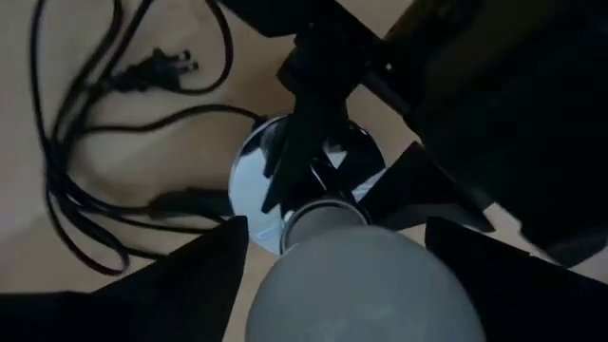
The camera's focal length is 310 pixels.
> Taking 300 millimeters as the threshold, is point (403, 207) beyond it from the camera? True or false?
false
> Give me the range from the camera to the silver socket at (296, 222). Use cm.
It's roughly 12.6 centimeters from the lens.
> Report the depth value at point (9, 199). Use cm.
Estimated at 20.8 centimeters.
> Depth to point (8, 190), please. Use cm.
20.6 centimeters from the camera.
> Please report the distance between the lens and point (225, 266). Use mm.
That's 85 millimeters.
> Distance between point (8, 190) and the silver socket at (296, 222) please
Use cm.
It's about 21.4 centimeters.
